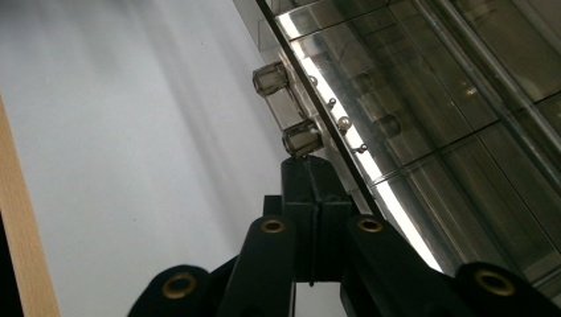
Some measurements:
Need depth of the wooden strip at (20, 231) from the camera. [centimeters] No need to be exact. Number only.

19

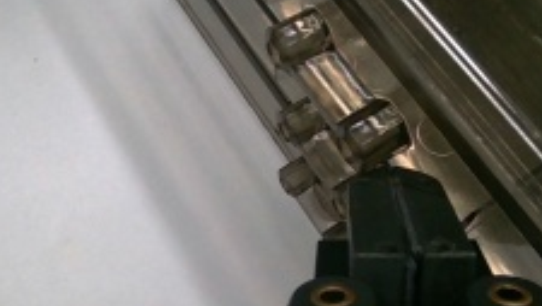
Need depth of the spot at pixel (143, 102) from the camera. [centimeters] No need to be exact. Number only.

20

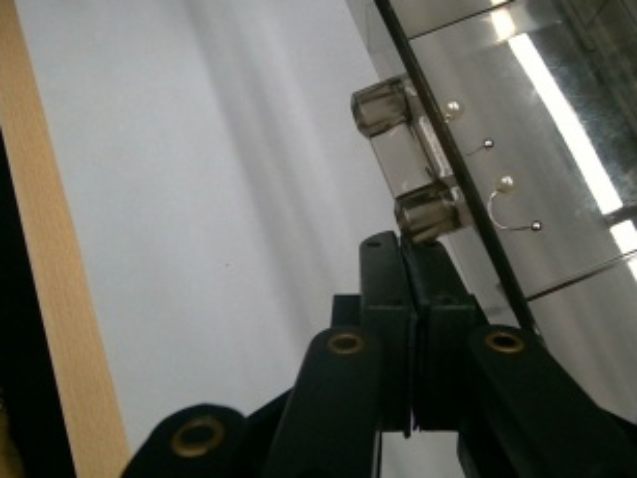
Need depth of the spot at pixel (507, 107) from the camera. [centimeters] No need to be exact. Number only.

18

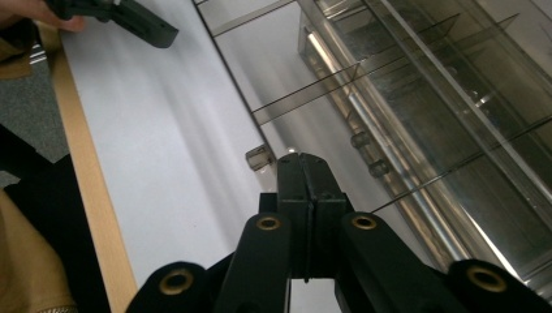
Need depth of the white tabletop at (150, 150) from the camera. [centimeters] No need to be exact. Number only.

23

